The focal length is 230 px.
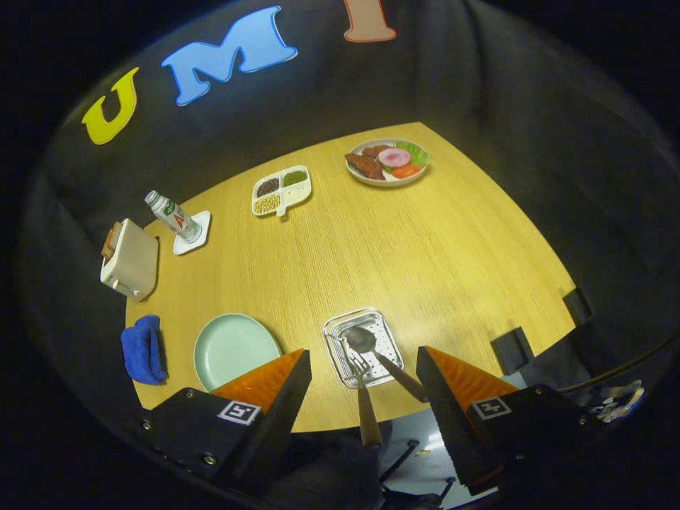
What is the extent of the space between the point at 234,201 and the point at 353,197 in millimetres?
342

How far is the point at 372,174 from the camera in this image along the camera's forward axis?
48.4 cm

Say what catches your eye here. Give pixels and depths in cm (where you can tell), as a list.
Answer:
- spoon (362, 341): 30.1 cm
- pale green plate (234, 348): 35.4 cm
- blue cloth (144, 349)
- wire cutlery holder (333, 338)
- toaster (130, 258)
- bottle (173, 217): 42.3 cm

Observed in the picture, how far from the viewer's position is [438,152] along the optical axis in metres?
0.525

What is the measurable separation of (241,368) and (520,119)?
0.881 metres

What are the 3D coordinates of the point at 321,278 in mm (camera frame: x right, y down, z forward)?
(-32, 46, 399)

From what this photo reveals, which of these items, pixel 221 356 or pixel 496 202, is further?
pixel 496 202

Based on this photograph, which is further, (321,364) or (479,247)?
(479,247)

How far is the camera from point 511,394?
5.5 cm

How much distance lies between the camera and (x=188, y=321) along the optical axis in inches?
16.01

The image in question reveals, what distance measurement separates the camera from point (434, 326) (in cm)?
29.9

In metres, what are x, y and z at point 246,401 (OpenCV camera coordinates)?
(-0.044, 0.072, 0.073)

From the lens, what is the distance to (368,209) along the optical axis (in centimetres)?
46.1

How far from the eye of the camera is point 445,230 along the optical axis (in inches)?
15.43

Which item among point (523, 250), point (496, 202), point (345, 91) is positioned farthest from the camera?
point (345, 91)

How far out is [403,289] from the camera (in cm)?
34.6

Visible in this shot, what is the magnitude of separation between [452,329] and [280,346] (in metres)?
0.276

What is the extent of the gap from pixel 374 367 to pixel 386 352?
0.032 meters
